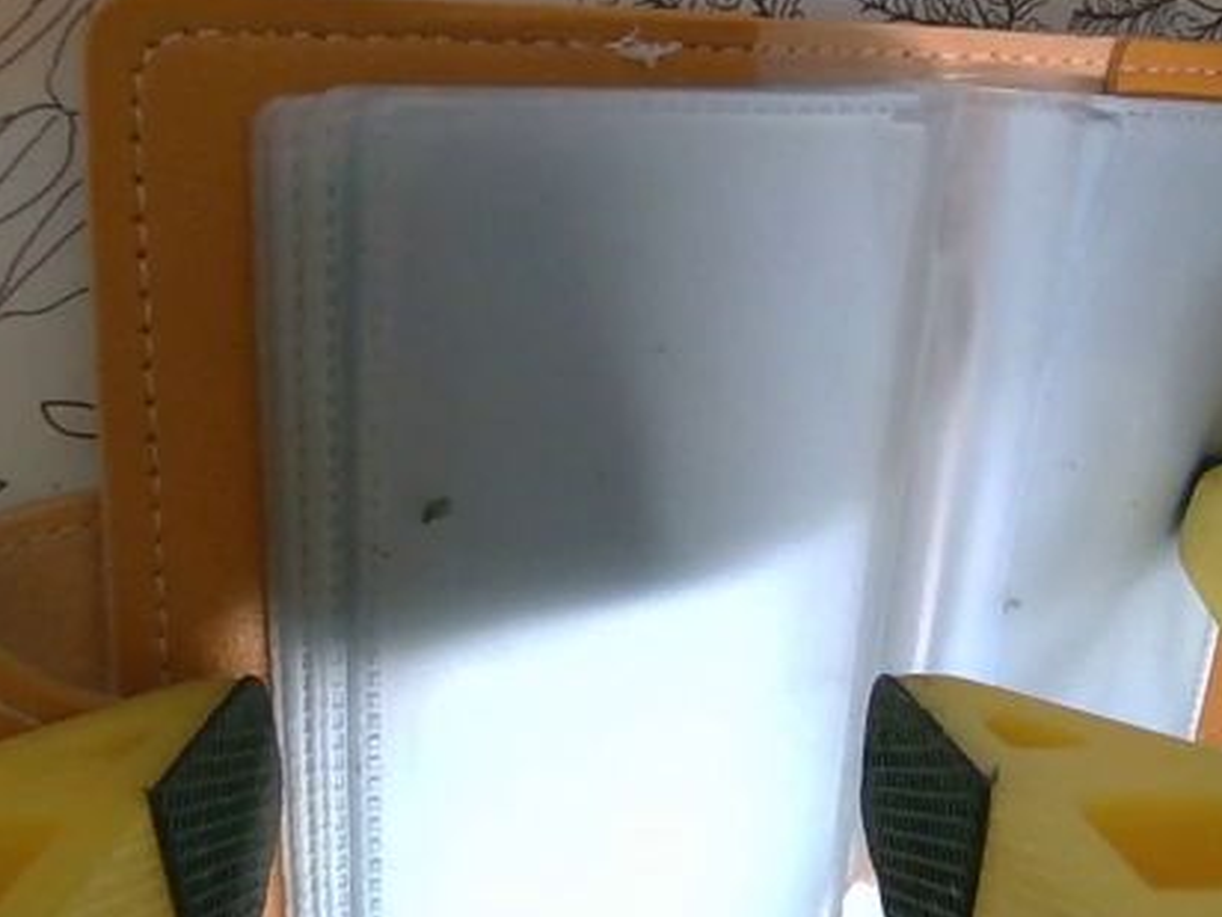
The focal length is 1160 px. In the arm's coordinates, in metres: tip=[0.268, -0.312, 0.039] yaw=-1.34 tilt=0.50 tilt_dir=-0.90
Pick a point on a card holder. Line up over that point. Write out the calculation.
Card holder: pixel (642, 378)
Going straight down, the gripper lands at: (509, 658)
Gap right in the picture ~ 0.012 m
Gap up in the picture ~ 0.026 m
Picture right, in the arm's axes = (cos(yaw), sin(yaw)) = (cos(-1.34), sin(-1.34)) = (0.229, -0.973)
Picture up, in the arm's axes = (-sin(yaw), cos(yaw)) = (0.973, 0.229)
Move = gap right * picture right + gap up * picture up = 0.012 * (0.229, -0.973) + 0.026 * (0.973, 0.229) = (0.028, -0.006) m
Target = tip + move = (0.268, -0.312) + (0.028, -0.006) = (0.296, -0.318) m
Distance to move = sqrt(0.028**2 + (-0.006)**2) = 0.029 m
Lined up before moving (within 0.02 m)? 0.029 >= 0.02, so no
